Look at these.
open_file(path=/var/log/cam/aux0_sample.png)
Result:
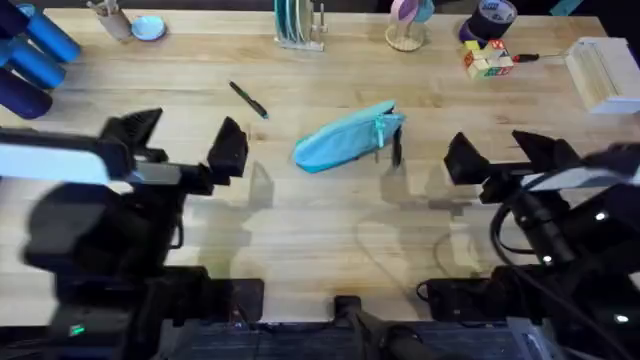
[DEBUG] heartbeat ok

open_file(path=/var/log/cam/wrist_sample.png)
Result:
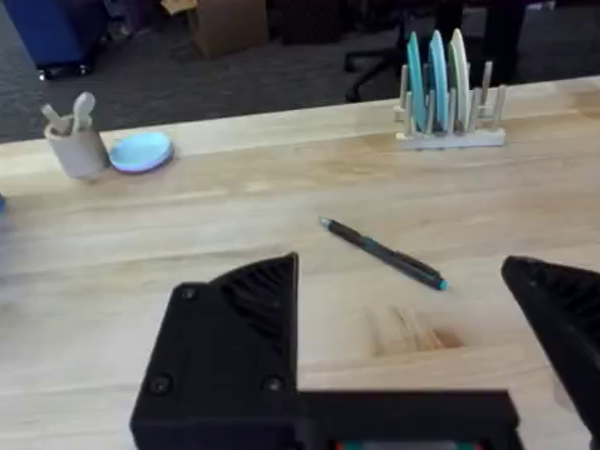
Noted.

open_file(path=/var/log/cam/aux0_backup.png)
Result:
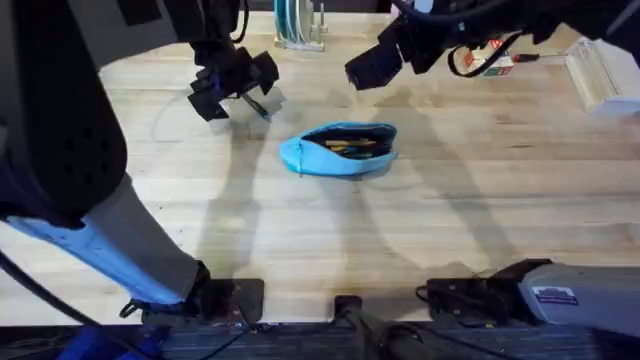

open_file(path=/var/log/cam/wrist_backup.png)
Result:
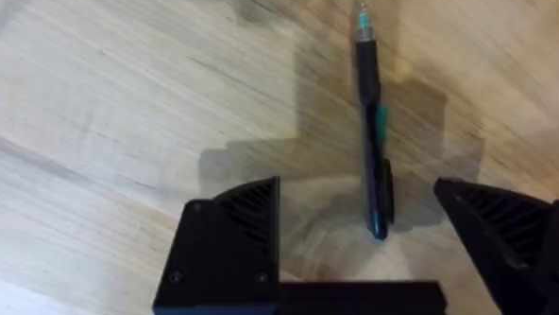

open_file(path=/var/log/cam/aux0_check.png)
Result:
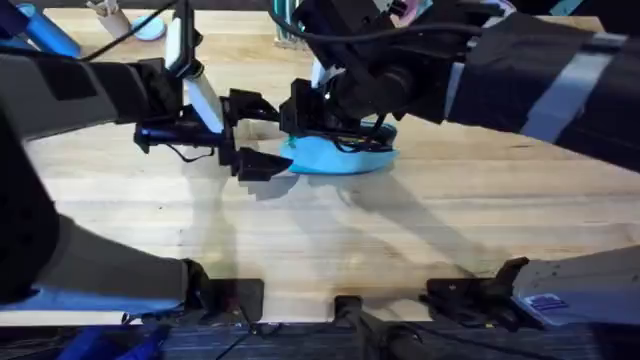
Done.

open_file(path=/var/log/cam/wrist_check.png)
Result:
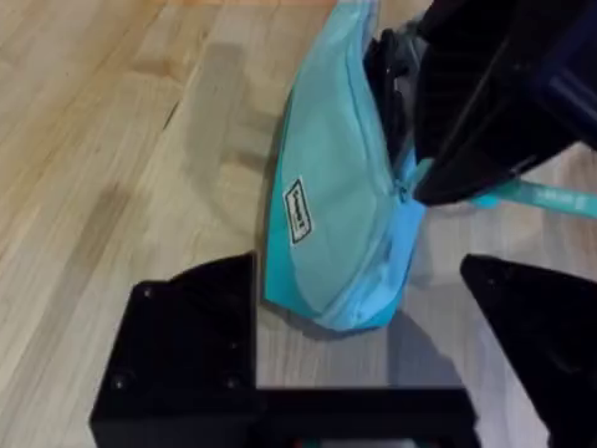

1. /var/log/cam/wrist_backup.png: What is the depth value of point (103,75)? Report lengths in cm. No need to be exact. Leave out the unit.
18
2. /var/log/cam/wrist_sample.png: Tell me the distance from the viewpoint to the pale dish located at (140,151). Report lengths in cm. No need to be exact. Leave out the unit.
61
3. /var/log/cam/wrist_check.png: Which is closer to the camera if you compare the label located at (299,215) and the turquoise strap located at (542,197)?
turquoise strap
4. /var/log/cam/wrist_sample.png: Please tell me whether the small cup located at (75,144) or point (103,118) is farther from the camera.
point (103,118)
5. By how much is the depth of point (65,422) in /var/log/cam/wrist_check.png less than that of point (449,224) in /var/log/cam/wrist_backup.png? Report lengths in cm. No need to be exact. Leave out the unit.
3
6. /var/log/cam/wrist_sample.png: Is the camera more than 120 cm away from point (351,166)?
Nope.
